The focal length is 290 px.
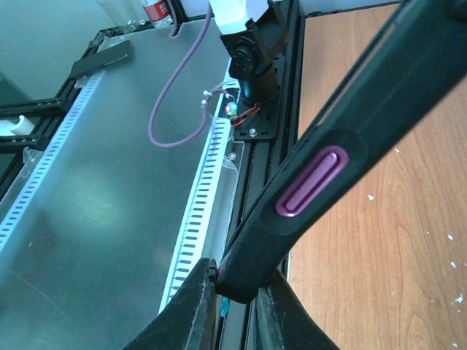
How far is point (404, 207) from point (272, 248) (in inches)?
13.35

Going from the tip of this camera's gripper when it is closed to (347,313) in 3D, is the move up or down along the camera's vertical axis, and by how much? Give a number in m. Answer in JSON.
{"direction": "down", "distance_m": 0.116}

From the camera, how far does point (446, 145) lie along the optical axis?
0.368 m

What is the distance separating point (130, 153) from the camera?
0.524m

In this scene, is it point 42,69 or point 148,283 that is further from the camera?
point 42,69

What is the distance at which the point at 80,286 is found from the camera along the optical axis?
407mm

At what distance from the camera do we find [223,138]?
1.567 ft

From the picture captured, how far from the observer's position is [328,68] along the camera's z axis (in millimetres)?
500

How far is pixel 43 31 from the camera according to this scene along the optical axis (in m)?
0.966

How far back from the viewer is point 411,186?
0.353 m

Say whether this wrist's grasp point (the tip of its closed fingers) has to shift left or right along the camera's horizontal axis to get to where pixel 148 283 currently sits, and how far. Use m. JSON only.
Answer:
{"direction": "left", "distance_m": 0.115}

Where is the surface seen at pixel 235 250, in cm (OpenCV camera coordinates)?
(0.1, 1.9, 7.2)

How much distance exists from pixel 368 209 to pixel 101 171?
0.445m

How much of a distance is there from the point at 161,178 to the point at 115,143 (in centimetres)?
14.9

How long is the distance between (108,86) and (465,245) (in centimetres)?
71.2

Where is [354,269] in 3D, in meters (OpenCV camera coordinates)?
(0.137, 0.109, 0.322)

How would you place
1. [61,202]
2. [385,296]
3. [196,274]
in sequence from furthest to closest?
[61,202] > [385,296] > [196,274]

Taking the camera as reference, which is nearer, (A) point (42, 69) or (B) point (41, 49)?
(B) point (41, 49)

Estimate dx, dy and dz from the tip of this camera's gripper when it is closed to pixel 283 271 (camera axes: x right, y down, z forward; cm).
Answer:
(6.0, 8.6, 24.8)

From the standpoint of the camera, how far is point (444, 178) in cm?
34.7

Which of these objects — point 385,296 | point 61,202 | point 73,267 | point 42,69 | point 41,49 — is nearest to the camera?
point 385,296

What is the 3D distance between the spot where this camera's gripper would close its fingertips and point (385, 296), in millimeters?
278

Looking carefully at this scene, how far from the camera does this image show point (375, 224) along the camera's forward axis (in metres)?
0.341

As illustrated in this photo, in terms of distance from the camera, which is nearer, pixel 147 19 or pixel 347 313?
pixel 347 313

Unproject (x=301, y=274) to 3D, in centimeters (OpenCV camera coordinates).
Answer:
(8.0, 11.9, 33.5)

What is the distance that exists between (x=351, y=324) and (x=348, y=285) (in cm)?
3.9

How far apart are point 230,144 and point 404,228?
0.270 meters
